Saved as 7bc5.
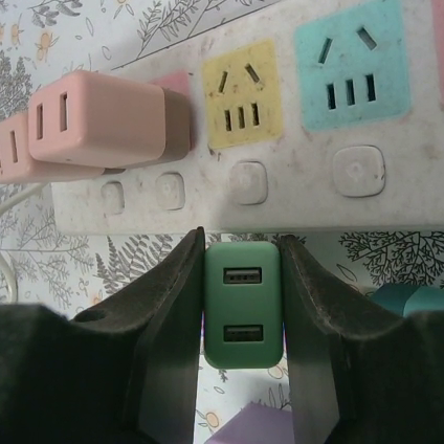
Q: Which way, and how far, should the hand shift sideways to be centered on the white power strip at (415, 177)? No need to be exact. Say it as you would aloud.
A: Forty-seven millimetres right.
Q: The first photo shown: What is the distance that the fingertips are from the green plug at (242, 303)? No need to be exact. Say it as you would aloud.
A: Twenty-five millimetres.
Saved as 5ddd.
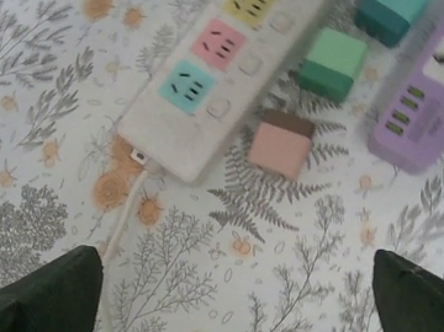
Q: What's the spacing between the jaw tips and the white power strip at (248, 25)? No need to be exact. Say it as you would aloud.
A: Two hundred seventy-six millimetres.
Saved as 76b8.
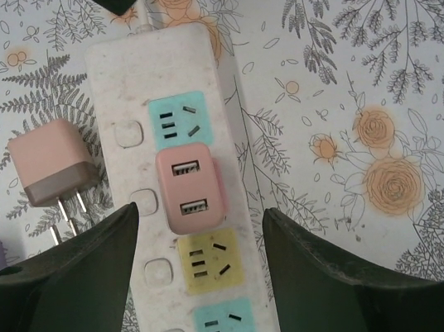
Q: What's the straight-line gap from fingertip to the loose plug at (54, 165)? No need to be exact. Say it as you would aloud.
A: One hundred three millimetres.
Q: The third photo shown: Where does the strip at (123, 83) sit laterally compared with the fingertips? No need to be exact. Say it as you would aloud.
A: Forty-seven millimetres left.
